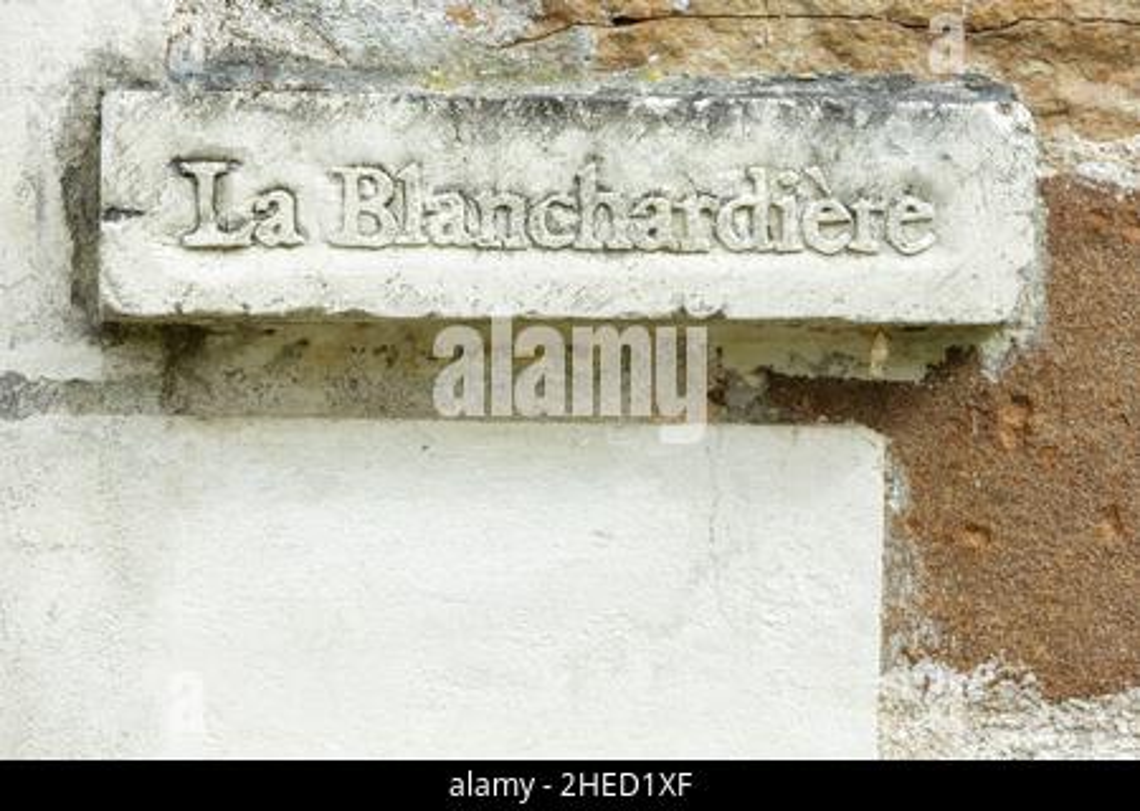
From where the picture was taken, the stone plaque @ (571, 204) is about 4.5 ft away.
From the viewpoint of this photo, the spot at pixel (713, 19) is 4.7 ft away.
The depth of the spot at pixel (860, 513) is 4.7 ft.
